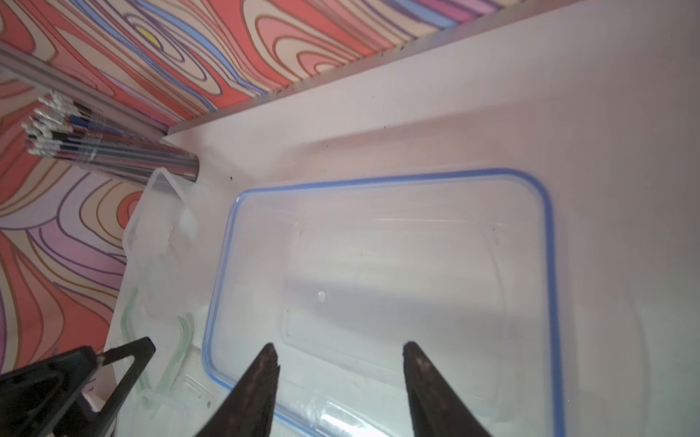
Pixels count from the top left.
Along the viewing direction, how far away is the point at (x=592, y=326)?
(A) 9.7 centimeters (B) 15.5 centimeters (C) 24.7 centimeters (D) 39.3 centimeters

B

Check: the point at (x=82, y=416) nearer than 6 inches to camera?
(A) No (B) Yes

A

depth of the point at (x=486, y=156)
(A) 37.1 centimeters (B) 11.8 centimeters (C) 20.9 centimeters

C

